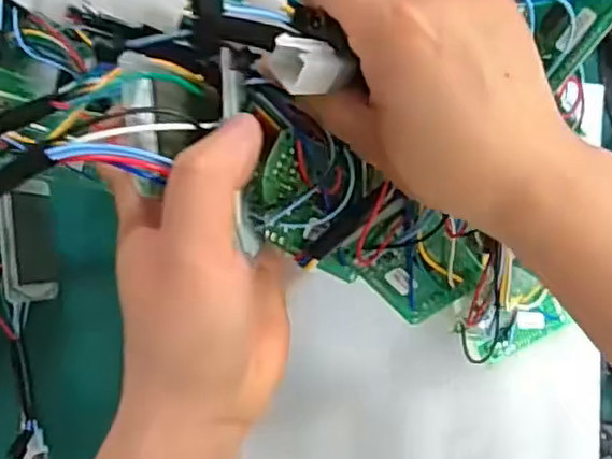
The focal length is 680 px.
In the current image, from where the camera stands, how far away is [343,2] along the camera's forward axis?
0.755 feet

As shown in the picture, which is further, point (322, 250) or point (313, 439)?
point (313, 439)

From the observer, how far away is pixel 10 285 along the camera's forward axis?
42.2 centimetres

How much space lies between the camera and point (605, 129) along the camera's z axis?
0.479 meters

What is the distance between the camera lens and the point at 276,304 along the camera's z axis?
0.276 m

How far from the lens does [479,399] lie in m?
0.444

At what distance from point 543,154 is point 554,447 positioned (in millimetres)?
279

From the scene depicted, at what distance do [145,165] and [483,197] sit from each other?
11.8 centimetres

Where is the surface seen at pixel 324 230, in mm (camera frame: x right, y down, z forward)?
(9, 1, 308)

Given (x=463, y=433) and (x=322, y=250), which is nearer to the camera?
(x=322, y=250)

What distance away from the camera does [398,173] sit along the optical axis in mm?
251

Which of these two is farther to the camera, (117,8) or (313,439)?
(313,439)

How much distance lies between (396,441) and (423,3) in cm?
31.5

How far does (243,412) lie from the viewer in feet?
0.813

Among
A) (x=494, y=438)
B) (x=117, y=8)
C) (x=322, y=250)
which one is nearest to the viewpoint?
(x=117, y=8)

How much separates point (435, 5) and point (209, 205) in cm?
10.0

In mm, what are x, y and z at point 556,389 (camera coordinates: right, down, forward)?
(167, 106, 437)

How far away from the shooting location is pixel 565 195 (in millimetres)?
235

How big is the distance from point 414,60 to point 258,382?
0.127m

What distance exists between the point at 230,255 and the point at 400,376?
260 mm

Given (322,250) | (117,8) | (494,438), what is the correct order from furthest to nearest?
(494,438) > (322,250) > (117,8)

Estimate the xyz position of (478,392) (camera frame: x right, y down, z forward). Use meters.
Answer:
(0.116, 0.109, 0.443)

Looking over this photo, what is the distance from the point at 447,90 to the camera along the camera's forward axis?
0.748ft
